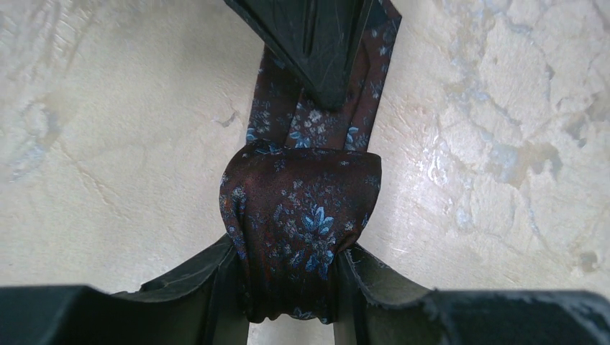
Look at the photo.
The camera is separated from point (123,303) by 0.041 meters.
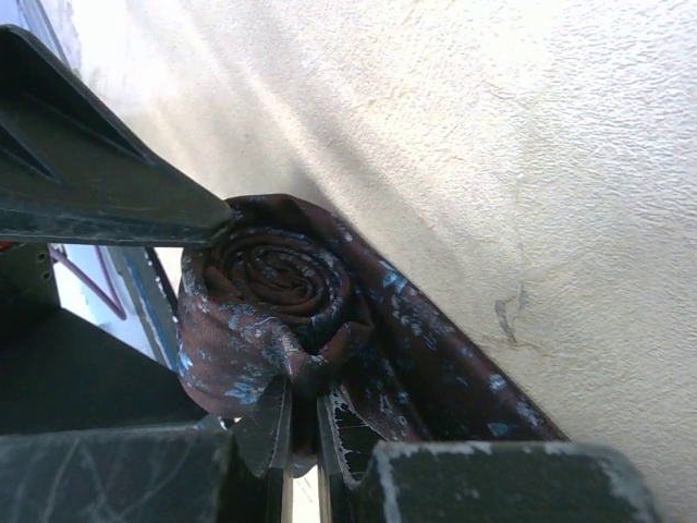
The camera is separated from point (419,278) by 0.142 meters.
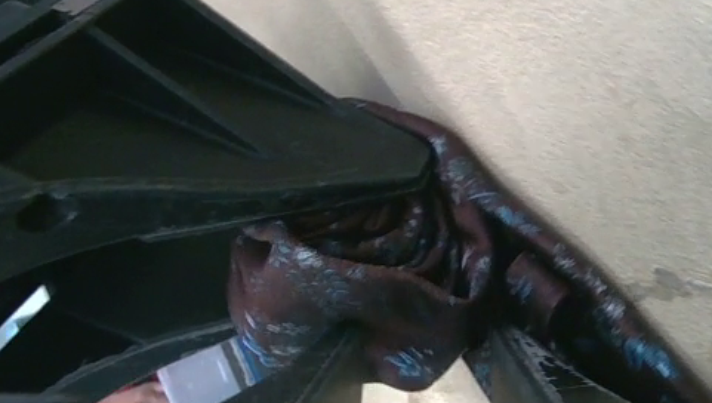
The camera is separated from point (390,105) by 0.168 meters.
